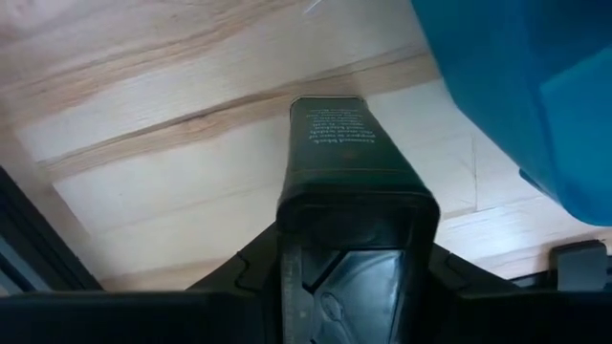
How far off is pixel x=358, y=307 from whoever took this picture (centimetres)? -> Approx. 6.9 cm
Give me the range from the camera to pixel x=381, y=102. I need it in centimetres. -> Approx. 13.0 cm
For this image, is pixel x=167, y=123 less than 9 cm away from the camera? True or false? -> False
What is the distance between pixel x=167, y=123 and pixel x=185, y=150, measured point to point (centimetres)? -> Approx. 1.3 cm
closer to camera: pixel x=41, y=86 or pixel x=295, y=136? -> Pixel x=295, y=136
Less than 3.2 cm from the camera: is that where pixel x=544, y=171 is? True or false? -> False
